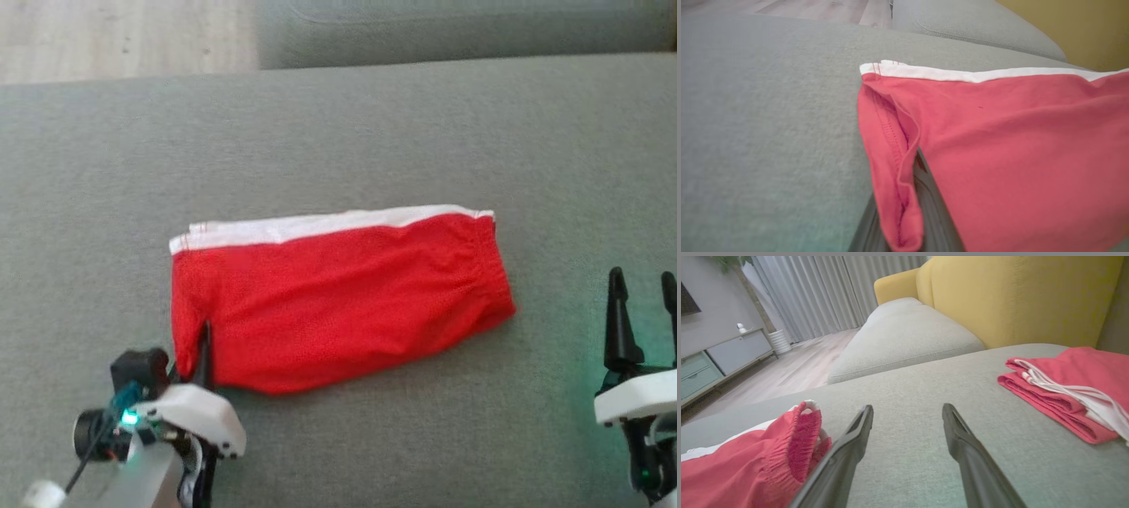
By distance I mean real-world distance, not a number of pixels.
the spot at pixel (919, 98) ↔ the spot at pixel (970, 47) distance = 0.18 meters
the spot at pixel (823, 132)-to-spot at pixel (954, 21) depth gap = 0.36 meters
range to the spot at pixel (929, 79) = 0.16 meters
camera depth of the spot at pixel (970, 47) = 0.26 meters
